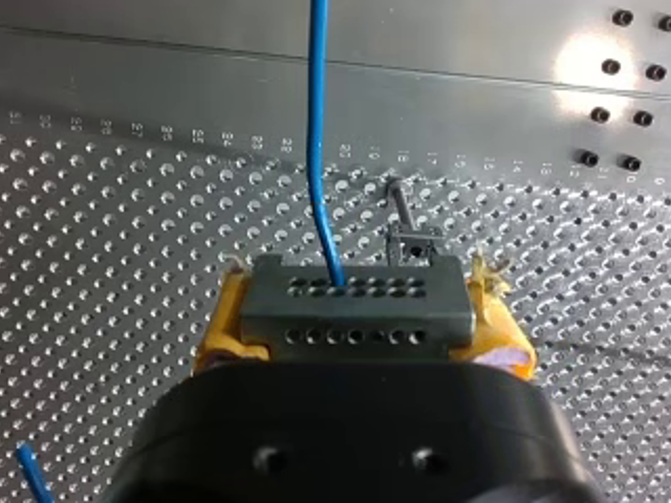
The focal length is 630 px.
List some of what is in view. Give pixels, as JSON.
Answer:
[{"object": "grey connector", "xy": [351, 309]}]

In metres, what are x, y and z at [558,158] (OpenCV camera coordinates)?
(0.153, -0.064, 0.428)

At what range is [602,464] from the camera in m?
0.52

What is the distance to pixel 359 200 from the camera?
44.1 centimetres

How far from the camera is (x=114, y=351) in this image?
1.590 feet

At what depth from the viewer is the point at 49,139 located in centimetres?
42.8

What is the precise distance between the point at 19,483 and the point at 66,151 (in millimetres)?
290

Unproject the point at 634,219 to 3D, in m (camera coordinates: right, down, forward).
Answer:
(0.212, -0.023, 0.442)

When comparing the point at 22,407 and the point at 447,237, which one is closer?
the point at 447,237

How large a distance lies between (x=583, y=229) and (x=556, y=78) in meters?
0.11

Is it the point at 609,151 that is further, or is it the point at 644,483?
the point at 644,483

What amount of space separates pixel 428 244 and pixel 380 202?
0.400 ft

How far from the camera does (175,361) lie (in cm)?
48.8

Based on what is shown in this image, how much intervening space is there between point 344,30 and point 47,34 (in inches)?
7.40

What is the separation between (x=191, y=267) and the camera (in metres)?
0.46

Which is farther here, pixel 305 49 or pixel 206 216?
pixel 206 216

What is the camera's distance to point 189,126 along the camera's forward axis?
42.4cm

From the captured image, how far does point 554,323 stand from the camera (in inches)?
18.62
